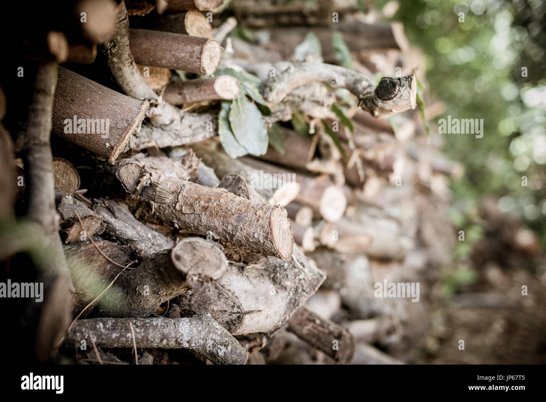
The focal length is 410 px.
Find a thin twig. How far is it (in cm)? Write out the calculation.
Position in the image: (95, 243)
Endpoints: (74, 209), (129, 269)
Size in the image = √((129 - 74)² + (269 - 209)²) = 81 px
Physical size ≈ 9.3 cm
Depth = focal length × physical size / size in the image = 410 × 9.3 / 81 = 47.1 cm
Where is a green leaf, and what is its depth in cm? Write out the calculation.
Position in the image: (422, 107)
Endpoints: (416, 76), (428, 138)
Size in the image = √((428 - 416)² + (138 - 76)²) = 63 px
Physical size ≈ 9.7 cm
Depth = focal length × physical size / size in the image = 410 × 9.7 / 63 = 63.1 cm
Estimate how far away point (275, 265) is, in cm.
57.6
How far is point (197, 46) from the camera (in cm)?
54.0
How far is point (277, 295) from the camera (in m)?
0.550
